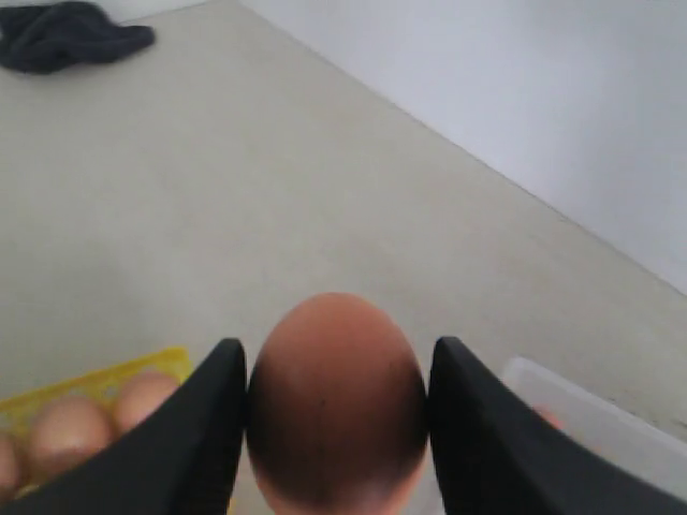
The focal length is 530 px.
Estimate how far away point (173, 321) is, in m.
0.429
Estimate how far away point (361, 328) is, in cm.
11.0
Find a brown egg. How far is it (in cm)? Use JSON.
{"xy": [337, 424], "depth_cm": 9.8}
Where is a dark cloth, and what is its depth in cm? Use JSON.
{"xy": [46, 38], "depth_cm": 68.0}
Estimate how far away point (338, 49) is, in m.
0.705
